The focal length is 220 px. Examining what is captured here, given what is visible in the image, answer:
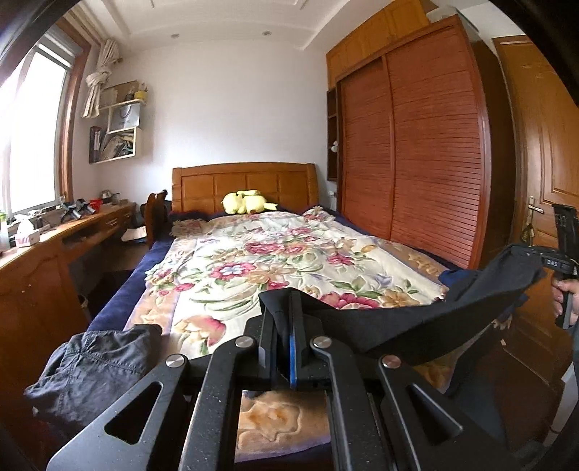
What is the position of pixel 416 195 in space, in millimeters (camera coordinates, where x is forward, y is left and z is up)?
(1092, -757, 270)

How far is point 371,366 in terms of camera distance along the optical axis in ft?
0.230

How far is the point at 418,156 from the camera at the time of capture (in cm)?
102.0

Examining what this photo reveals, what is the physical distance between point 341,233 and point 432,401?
136.5cm

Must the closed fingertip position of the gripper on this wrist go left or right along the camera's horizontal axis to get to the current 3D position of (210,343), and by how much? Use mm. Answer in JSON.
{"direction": "left", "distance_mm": 185}

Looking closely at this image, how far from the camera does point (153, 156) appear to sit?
173.4cm

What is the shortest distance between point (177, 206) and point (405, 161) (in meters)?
1.825

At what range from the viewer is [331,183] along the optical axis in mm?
2292

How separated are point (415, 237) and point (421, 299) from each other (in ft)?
1.950

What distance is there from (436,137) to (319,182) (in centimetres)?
147.0

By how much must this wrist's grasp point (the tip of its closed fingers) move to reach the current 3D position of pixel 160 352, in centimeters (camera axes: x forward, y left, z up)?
(31.5, 30.5, -23.5)

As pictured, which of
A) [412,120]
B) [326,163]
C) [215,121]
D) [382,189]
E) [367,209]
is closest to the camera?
[412,120]

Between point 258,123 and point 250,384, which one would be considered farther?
point 258,123

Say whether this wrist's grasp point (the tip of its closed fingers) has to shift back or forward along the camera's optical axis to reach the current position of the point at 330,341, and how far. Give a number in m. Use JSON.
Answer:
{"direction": "back", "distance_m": 0.051}

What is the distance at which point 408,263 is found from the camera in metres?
0.877

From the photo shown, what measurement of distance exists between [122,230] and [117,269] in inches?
23.15

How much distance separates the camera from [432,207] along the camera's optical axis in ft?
3.231

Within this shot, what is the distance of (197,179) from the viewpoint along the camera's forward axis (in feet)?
6.111

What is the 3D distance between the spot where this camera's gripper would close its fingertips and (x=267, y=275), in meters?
0.761

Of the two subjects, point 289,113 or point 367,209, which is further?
point 289,113

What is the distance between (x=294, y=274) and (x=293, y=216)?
987 millimetres

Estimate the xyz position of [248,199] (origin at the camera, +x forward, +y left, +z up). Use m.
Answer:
(1.849, 0.302, 0.373)

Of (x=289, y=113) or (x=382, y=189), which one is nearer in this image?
(x=382, y=189)

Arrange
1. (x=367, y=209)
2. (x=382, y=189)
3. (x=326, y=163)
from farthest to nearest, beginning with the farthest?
(x=326, y=163) > (x=367, y=209) > (x=382, y=189)

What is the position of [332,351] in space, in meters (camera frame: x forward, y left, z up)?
(0.073, -0.018, -0.039)

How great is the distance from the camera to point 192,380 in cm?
6.3

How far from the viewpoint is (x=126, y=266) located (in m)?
1.080
